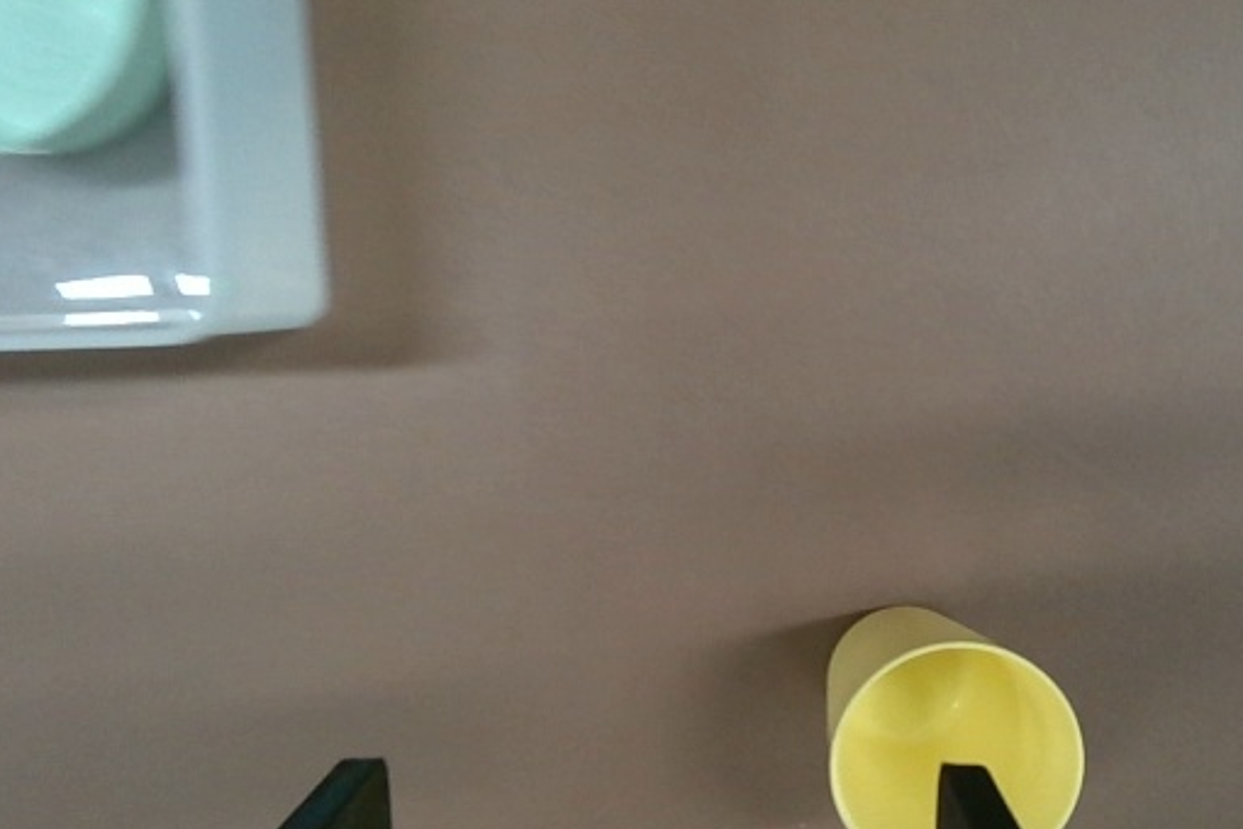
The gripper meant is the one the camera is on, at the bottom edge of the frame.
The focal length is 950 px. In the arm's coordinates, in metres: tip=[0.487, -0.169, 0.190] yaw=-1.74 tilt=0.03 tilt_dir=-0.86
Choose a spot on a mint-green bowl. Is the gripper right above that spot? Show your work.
Mint-green bowl: pixel (49, 57)
Spot straight below the gripper: (686, 595)
Gap right in the image ≈ -0.221 m
Gap up in the image ≈ 0.199 m
Image right, in the arm's axes = (cos(yaw), sin(yaw)) = (cos(-1.74), sin(-1.74)) = (-0.168, -0.986)
Image up, in the arm's axes = (-sin(yaw), cos(yaw)) = (0.986, -0.168)
Move = gap right × image right + gap up × image up = -0.221 × (-0.168, -0.986) + 0.199 × (0.986, -0.168) = (0.233, 0.184) m
Goal = tip + move = (0.487, -0.169) + (0.233, 0.184) = (0.720, 0.015) m
Distance to move = √(0.233² + 0.184²) = 0.297 m
Lined up (within 0.02 m)? 0.297 ≥ 0.02, so no
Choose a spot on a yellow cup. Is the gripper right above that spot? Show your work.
Yellow cup: pixel (927, 696)
Spot straight below the gripper: (686, 595)
Gap right in the image ≈ 0.091 m
Gap up in the image ≈ -0.041 m
Image right, in the arm's axes = (cos(yaw), sin(yaw)) = (cos(-1.74), sin(-1.74)) = (-0.168, -0.986)
Image up, in the arm's axes = (-sin(yaw), cos(yaw)) = (0.986, -0.168)
Move = gap right × image right + gap up × image up = 0.091 × (-0.168, -0.986) + (-0.041) × (0.986, -0.168) = (-0.056, -0.083) m
Goal = tip + move = (0.487, -0.169) + (-0.056, -0.083) = (0.431, -0.252) m
Distance to move = √((-0.056)² + (-0.083)²) = 0.100 m
Lined up (within 0.02 m)? 0.100 ≥ 0.02, so no
